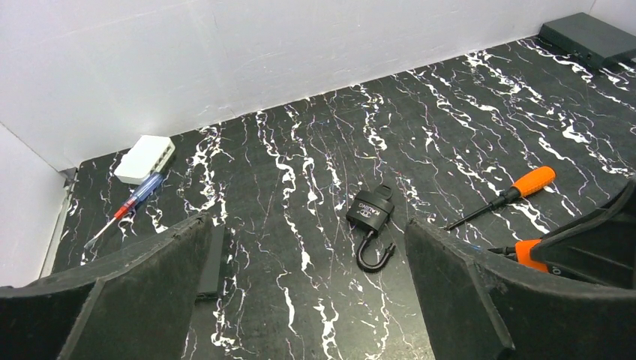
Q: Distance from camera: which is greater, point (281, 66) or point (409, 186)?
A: Point (281, 66).
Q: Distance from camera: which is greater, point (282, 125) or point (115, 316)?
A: Point (282, 125).
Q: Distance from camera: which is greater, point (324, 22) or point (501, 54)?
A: Point (501, 54).
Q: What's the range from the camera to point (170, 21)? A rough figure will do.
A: 20 inches.
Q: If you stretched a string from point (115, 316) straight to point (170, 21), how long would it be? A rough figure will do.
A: 22 inches.
